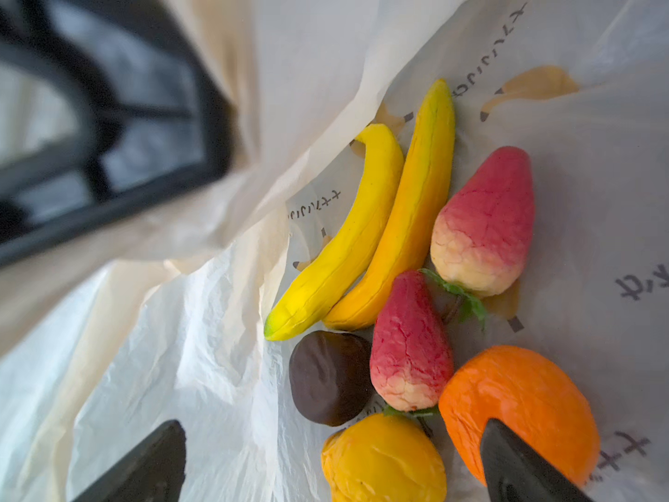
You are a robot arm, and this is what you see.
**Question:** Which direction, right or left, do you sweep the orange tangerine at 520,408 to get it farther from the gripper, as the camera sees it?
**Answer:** right

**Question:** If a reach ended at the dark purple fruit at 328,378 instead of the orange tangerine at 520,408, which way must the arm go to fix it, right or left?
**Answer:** right

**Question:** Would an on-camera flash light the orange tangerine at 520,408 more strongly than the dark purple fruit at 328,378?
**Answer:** yes

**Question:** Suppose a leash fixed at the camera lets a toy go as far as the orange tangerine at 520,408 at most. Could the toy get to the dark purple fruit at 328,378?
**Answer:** no

